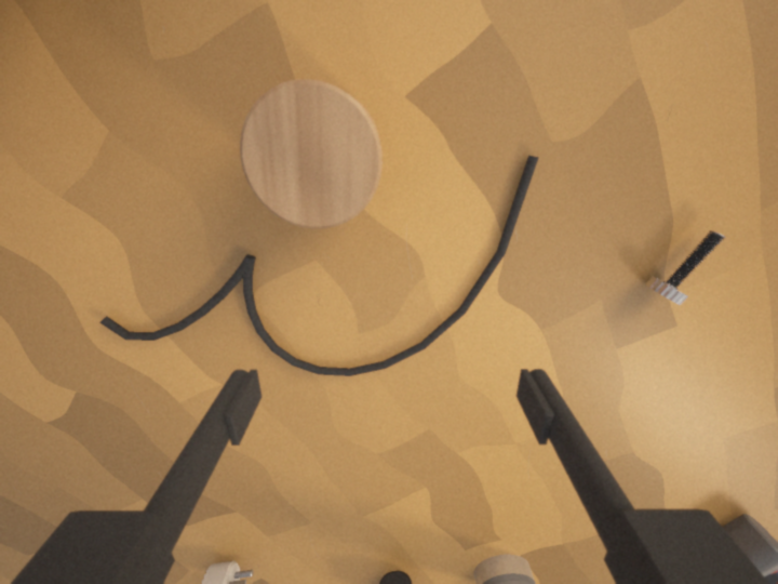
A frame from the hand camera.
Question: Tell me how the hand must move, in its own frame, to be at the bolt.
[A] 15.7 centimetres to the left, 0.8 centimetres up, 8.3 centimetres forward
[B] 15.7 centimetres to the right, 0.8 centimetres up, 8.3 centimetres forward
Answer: [B]

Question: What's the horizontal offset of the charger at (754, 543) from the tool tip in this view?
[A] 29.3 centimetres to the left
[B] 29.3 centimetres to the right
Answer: [B]

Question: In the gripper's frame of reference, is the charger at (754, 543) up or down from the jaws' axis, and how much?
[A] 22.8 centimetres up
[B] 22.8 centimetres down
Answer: [B]

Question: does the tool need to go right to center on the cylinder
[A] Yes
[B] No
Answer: [B]

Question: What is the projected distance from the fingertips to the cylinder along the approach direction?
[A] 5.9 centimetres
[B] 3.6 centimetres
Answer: [B]

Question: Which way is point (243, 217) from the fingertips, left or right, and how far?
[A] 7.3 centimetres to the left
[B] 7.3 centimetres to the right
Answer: [A]

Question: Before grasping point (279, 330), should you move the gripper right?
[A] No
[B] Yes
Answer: [A]

